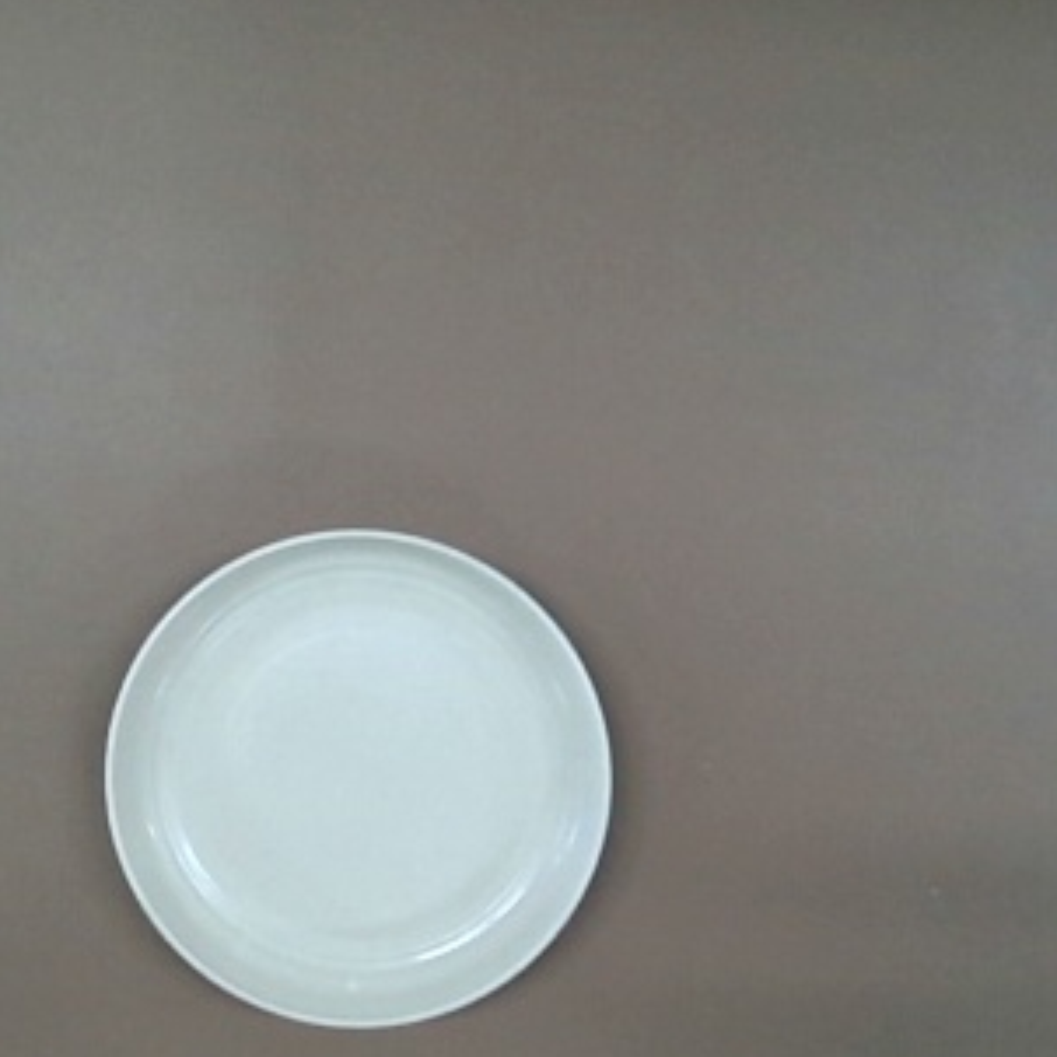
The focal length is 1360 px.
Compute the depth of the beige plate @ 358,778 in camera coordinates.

Around 55.3 centimeters.

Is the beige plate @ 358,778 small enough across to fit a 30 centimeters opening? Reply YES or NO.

YES

